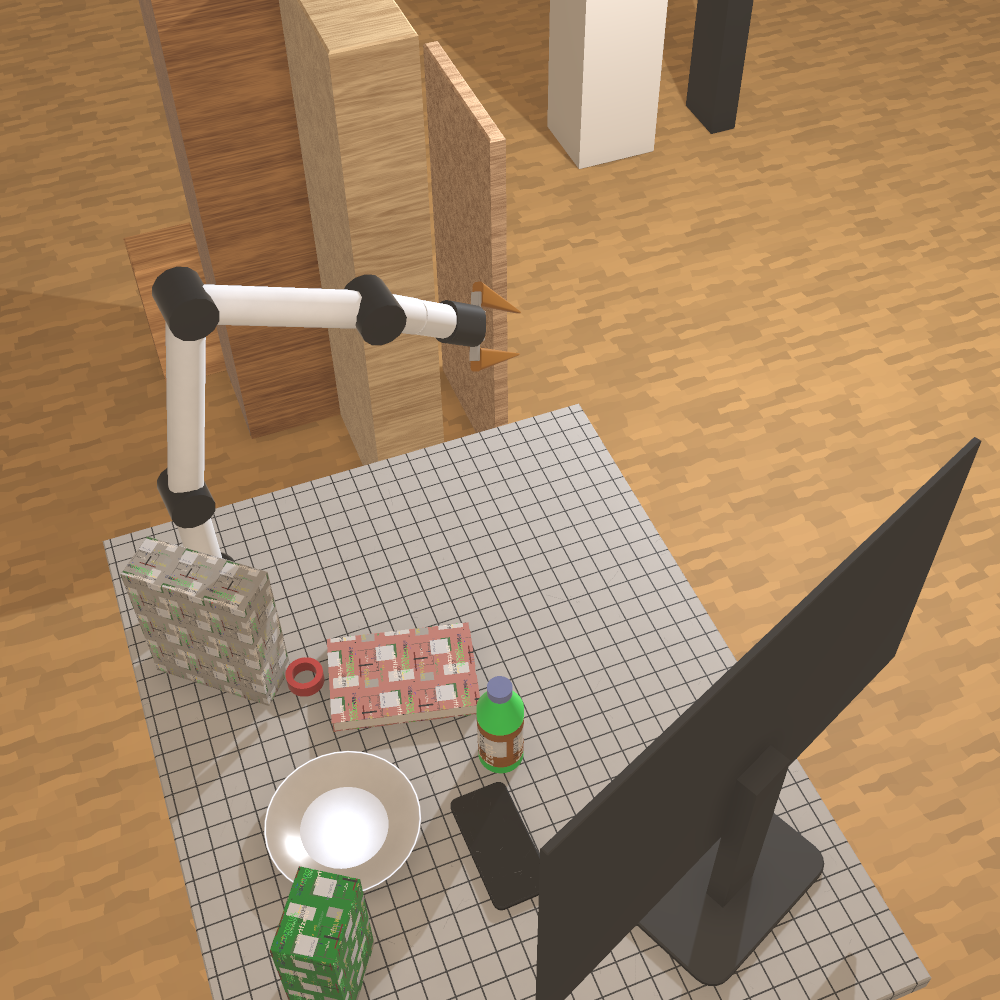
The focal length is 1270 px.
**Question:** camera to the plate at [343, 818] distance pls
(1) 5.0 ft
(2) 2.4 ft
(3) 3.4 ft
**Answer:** 1

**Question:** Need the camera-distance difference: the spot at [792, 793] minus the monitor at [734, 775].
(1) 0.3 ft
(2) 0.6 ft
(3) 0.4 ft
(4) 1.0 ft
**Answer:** 4

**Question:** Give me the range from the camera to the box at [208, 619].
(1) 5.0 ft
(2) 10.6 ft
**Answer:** 1

